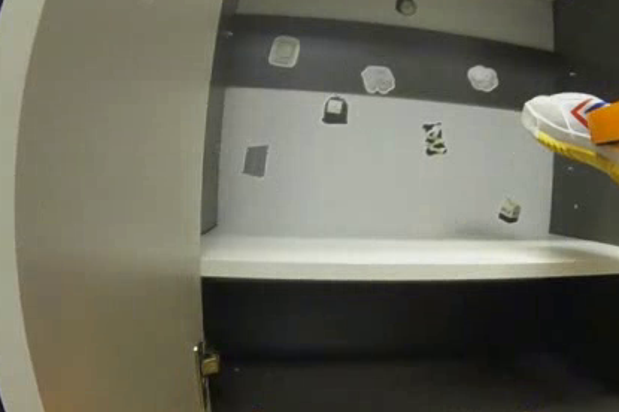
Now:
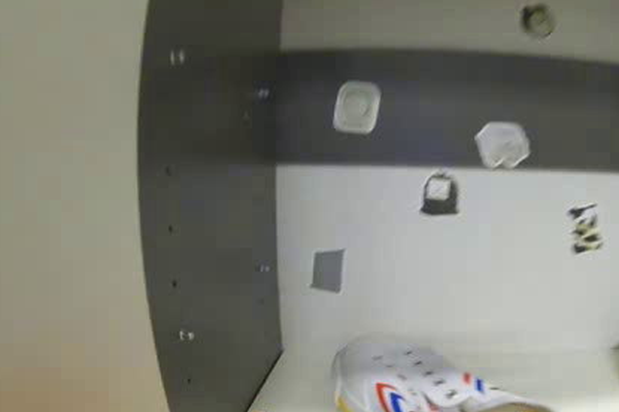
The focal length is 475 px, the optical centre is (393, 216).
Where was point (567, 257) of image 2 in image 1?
[423, 158]
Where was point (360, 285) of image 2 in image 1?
[278, 172]
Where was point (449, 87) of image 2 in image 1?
[346, 42]
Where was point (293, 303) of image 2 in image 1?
[229, 185]
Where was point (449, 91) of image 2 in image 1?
[346, 45]
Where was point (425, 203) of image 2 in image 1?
[325, 116]
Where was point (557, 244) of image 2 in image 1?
[415, 148]
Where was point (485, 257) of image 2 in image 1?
[367, 155]
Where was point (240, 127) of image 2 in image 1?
[224, 45]
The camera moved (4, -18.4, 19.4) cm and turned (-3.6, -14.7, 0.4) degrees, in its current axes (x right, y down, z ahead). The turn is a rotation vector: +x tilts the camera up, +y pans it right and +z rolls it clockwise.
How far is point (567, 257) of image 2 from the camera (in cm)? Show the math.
Match in image 1: (423, 158)
Lens distortion: too large to triangulate
Estimated depth ≈ 44.1 cm
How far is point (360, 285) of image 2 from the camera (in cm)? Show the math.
Match in image 1: (278, 172)
Lens distortion: too large to triangulate
Estimated depth ≈ 45.0 cm
